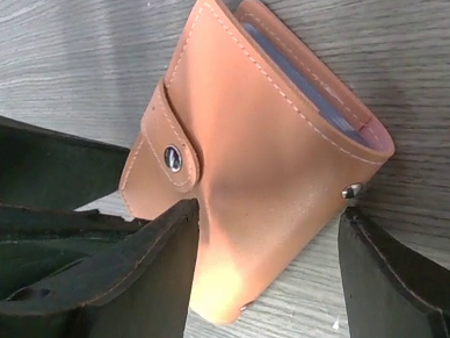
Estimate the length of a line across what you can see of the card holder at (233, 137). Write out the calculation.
Physical size ≈ 7.6 cm
Edge pixels: (156, 87), (311, 237)
Apparent size = √((311 − 156)² + (237 − 87)²) = 216 px
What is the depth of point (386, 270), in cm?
9.0
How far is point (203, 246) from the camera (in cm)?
16.7
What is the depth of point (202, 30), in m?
0.14
